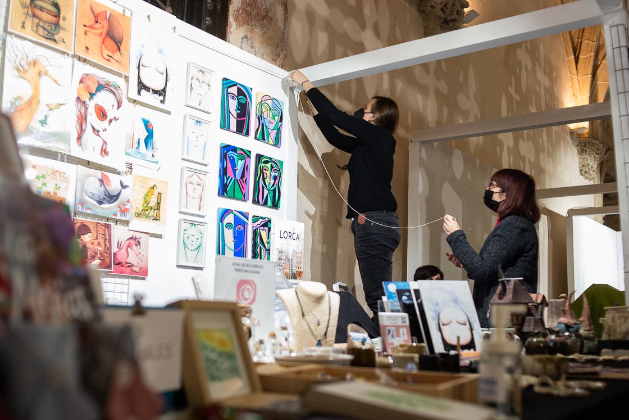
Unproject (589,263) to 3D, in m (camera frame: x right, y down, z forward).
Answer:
(4.61, 0.89, 10.33)

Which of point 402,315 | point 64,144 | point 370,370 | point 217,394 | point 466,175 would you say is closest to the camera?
point 217,394

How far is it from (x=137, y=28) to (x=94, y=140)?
0.70 metres

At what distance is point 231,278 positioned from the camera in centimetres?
178

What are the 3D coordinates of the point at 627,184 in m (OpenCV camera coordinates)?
(1.74, -0.14, 3.41)

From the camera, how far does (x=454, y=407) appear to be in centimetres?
92

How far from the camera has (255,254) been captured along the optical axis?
4.05 metres

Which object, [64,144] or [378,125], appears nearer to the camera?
[64,144]

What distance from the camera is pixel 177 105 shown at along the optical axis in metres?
3.55

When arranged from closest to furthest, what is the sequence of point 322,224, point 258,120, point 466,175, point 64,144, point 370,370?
point 370,370 < point 64,144 < point 258,120 < point 322,224 < point 466,175

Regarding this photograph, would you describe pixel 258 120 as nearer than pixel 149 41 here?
No

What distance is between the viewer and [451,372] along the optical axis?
1.49 m

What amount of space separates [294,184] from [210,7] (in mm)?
1387

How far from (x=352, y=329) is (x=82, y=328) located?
186 centimetres

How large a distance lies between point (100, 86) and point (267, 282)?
1698 mm

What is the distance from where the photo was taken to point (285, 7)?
5.01m

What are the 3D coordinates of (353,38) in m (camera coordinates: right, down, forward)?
(0.37, -1.64, 5.91)

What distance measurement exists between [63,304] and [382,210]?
3.75 metres

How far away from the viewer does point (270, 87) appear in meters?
4.37

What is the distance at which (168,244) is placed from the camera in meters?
3.41

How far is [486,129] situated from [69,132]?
4040 millimetres

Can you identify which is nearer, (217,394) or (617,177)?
(217,394)

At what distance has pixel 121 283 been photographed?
3128 millimetres
